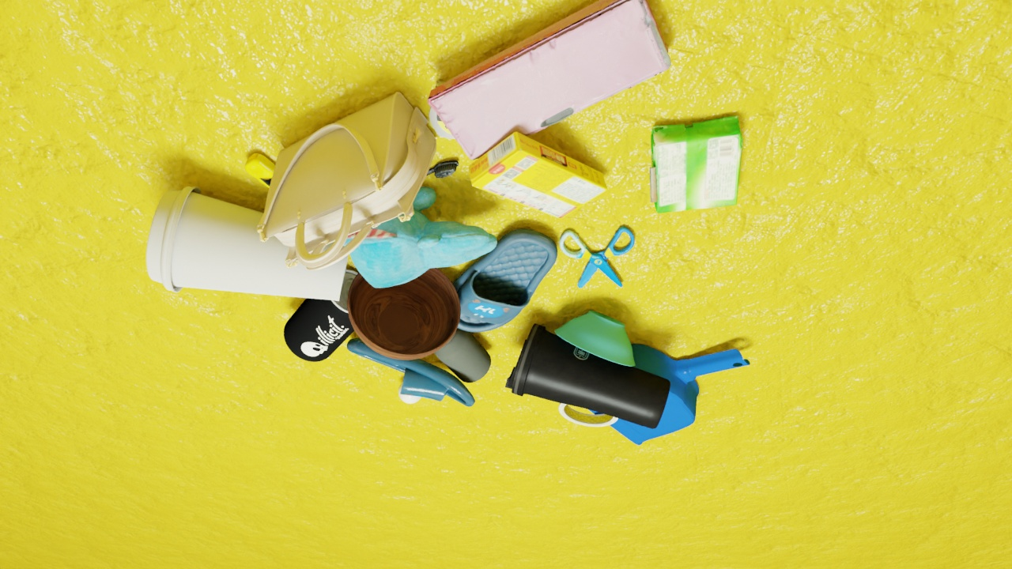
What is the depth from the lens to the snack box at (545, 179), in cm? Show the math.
Opposite edges: (481, 155), (596, 196)
Real size parallel to the image plane ≈ 13.5 cm
Size in pixels = sqrt((596 - 481)^2 + (196 - 155)^2) = 122 px
Focal length ≈ 730 px
Depth = focal length * real size / size in pixels = 730 * 13.5 / 122 = 80.8 cm
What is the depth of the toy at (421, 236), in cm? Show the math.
Opposite edges: (351, 257), (496, 240)
Real size parallel to the image plane ≈ 17.6 cm
Size in pixels = sqrt((496 - 351)^2 + (257 - 240)^2) = 146 px
Depth = focal length * real size / size in pixels = 730 * 17.6 / 146 = 88.0 cm
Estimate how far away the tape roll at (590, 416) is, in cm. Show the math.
Opposite edges: (558, 407), (616, 422)
Real size parallel to the image plane ≈ 9.4 cm
Size in pixels = sqrt((616 - 558)^2 + (422 - 407)^2) = 60 px
Depth = focal length * real size / size in pixels = 730 * 9.4 / 60 = 114.4 cm
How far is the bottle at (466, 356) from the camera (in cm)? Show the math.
Opposite edges: (449, 341), (485, 375)
Real size parallel to the image plane ≈ 7.3 cm
Size in pixels = sqrt((485 - 449)^2 + (375 - 341)^2) = 50 px
Depth = focal length * real size / size in pixels = 730 * 7.3 / 50 = 106.6 cm
